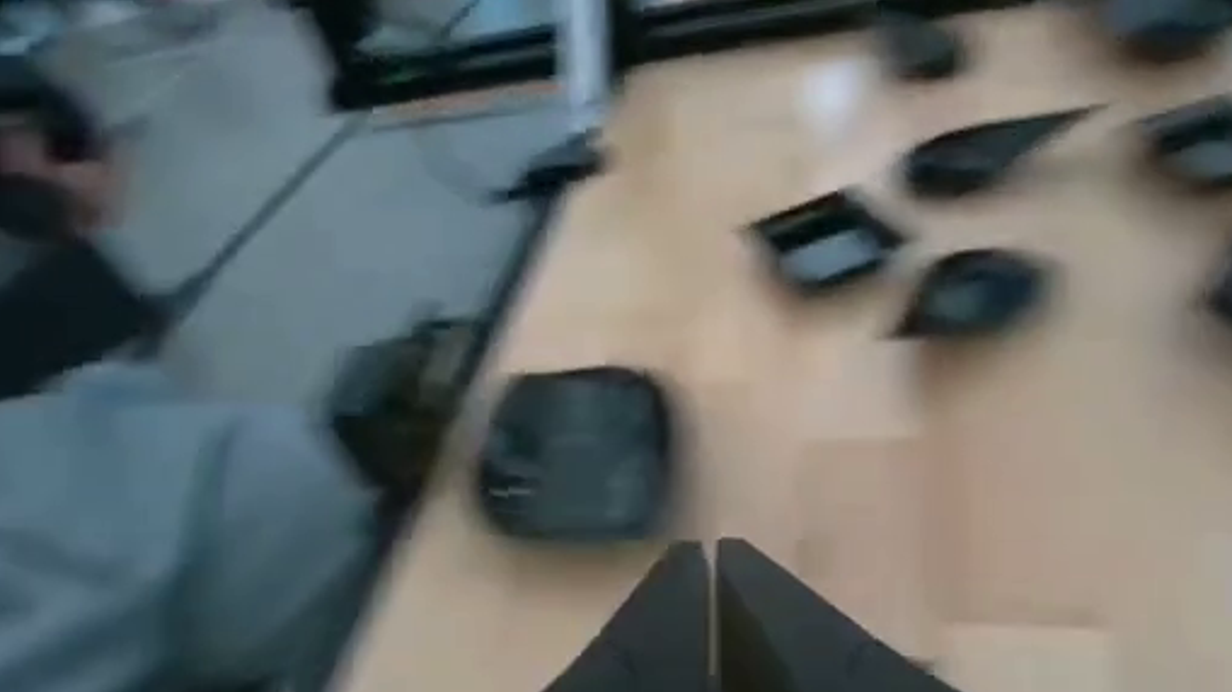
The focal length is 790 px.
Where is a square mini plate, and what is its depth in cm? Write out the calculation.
Pixel: (824, 240)
Opposite edges: (770, 266), (879, 218)
Size in the image = √((879 − 770)² + (266 − 218)²) = 119 px
Actual size ≈ 5.7 cm
Depth = focal length × actual size / size in the image = 790 × 5.7 / 119 = 37.8 cm
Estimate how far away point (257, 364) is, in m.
2.018
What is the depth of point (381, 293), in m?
2.122
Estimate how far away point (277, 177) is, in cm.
287.5
